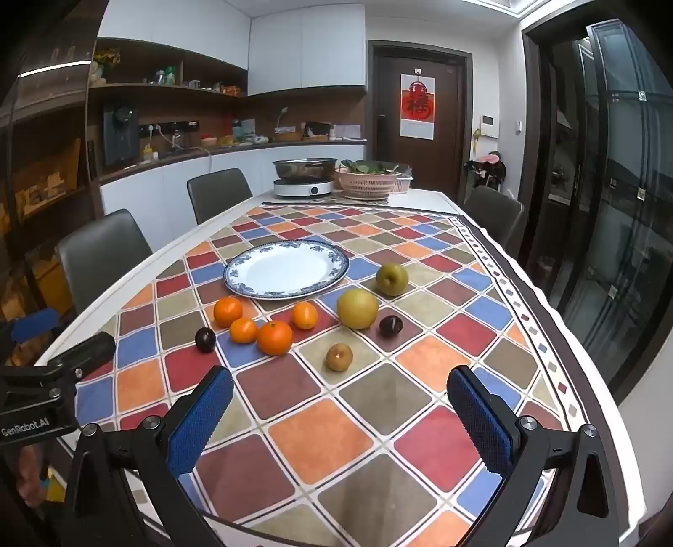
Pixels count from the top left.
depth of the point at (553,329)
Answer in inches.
12.1 in
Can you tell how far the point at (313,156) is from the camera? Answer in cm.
194.8 cm
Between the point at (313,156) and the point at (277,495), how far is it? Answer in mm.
2209 mm
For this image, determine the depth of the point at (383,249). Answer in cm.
53.6 cm
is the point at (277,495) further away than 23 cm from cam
no
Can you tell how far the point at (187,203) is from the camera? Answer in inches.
47.8 in
